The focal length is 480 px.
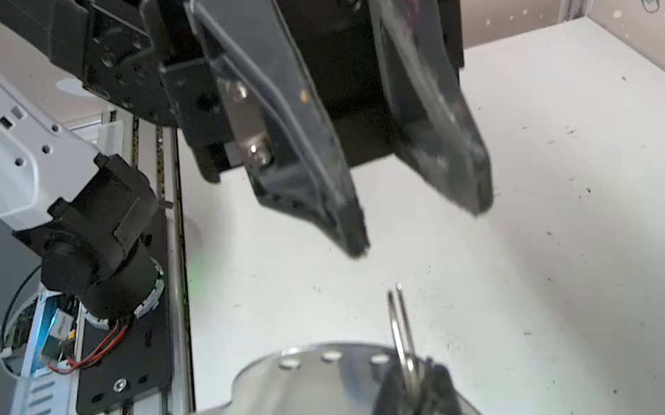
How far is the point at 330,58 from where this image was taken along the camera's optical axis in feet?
0.51

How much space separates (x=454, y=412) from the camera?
8.3cm

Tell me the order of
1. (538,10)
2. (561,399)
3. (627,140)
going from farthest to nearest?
(538,10) → (627,140) → (561,399)

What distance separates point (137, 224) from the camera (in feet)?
1.46

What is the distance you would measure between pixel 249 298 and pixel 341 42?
39.0cm

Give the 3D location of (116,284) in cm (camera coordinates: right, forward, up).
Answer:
(-17.9, 46.8, -5.5)

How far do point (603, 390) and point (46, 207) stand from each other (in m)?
0.46

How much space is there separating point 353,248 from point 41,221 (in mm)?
372

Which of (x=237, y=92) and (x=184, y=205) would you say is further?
(x=184, y=205)

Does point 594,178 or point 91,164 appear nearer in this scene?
point 91,164

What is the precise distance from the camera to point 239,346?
1.586ft

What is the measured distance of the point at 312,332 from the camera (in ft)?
1.57

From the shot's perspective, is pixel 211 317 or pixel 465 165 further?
pixel 211 317

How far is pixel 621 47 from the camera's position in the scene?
2.259 ft

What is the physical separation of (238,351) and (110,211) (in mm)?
160

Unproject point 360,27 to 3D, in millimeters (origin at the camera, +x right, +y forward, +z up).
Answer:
(9, 151, 56)

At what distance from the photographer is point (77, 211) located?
0.41 meters

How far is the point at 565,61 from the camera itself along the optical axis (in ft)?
2.25

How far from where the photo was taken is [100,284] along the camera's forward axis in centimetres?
45.6

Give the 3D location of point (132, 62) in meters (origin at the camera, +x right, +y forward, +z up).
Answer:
(-0.096, 0.248, 0.069)

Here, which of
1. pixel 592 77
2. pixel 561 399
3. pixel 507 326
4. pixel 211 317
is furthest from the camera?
pixel 592 77

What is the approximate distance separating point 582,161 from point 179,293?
0.47m

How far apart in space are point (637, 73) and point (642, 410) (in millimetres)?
480
